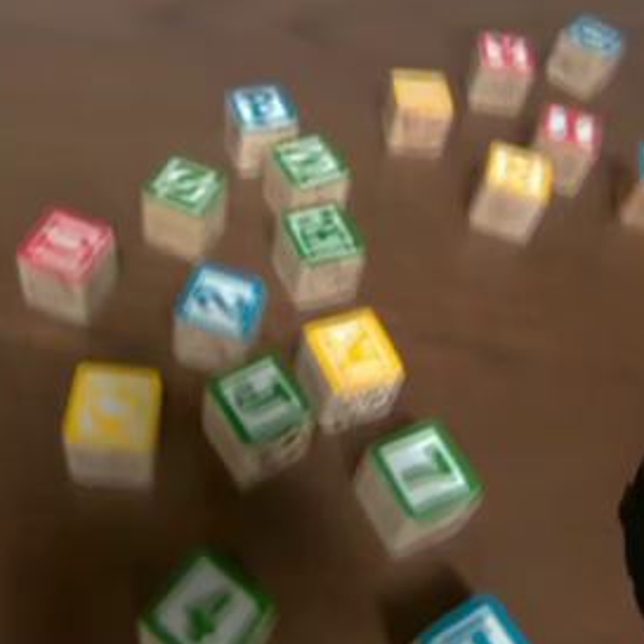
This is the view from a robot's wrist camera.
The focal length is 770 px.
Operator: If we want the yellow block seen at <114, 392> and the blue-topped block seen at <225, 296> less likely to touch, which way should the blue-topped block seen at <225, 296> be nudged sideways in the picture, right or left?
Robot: right
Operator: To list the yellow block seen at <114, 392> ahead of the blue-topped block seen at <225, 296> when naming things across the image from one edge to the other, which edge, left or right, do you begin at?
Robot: left
